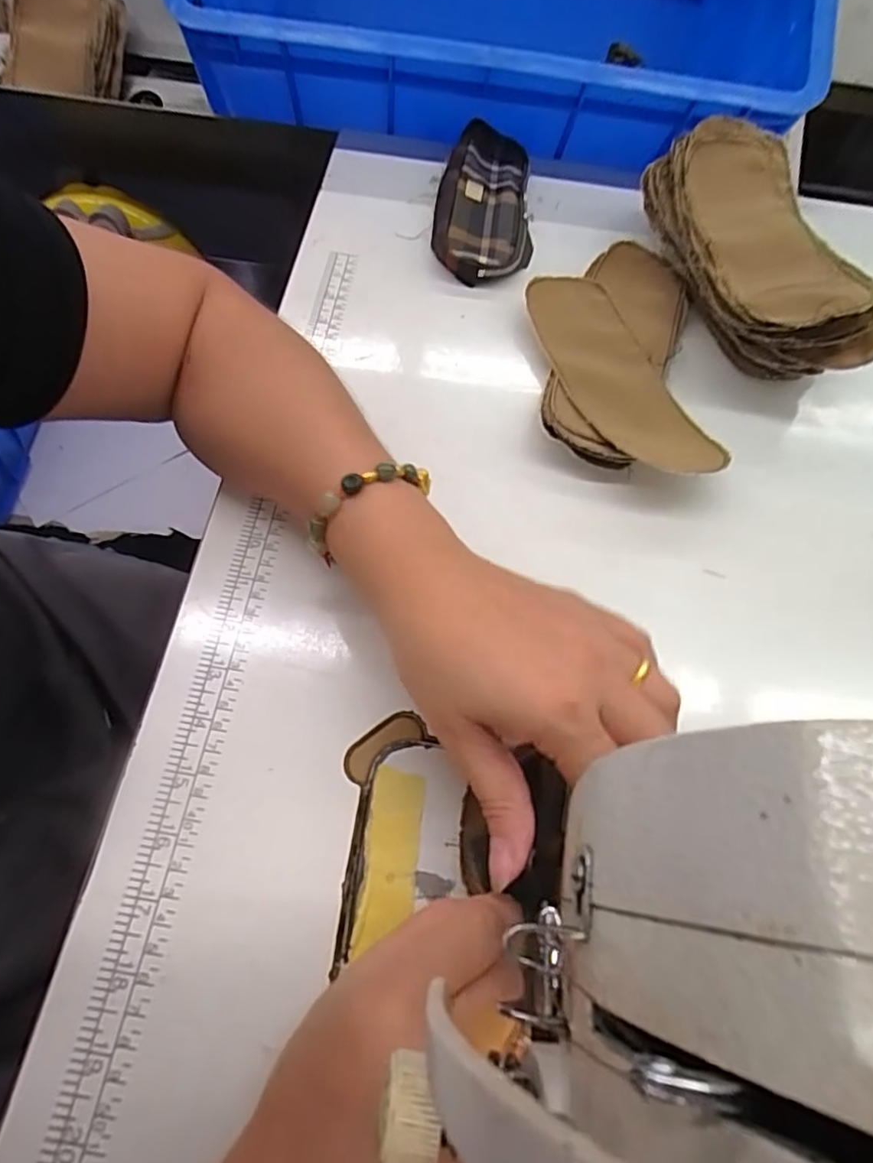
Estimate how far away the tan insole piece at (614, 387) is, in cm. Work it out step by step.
Endpoints: (536, 278), (683, 474)
Physical size ≈ 16.6 cm
Size in pixels = √((683 − 536)² + (474 − 278)²) = 245 px
Focal length ≈ 590 px
Distance from the camera = focal length × physical size ÷ size in pixels = 590 × 16.6 ÷ 245 = 40.0 cm
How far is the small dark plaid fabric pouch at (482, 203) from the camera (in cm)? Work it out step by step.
Endpoints: (476, 119), (484, 283)
Physical size ≈ 13.5 cm
Size in pixels = √((484 − 476)² + (283 − 119)²) = 164 px
Distance from the camera = focal length × physical size ÷ size in pixels = 590 × 13.5 ÷ 164 = 48.6 cm
